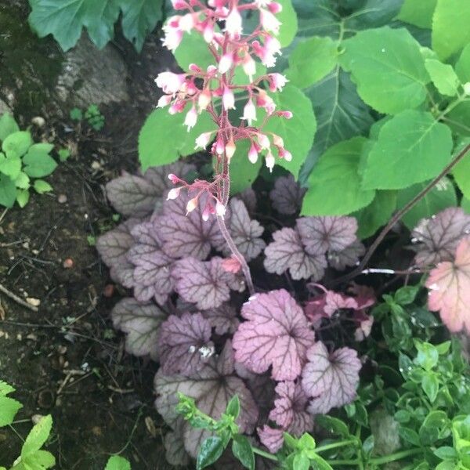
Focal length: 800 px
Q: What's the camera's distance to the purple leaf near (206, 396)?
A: ~73.3 cm
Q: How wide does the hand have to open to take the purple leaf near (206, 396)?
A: ~8.6 cm
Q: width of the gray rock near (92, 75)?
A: ~7.8 cm
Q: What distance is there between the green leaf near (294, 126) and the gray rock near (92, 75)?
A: ~28.9 cm
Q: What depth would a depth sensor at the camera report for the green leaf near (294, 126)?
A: ~69.4 cm
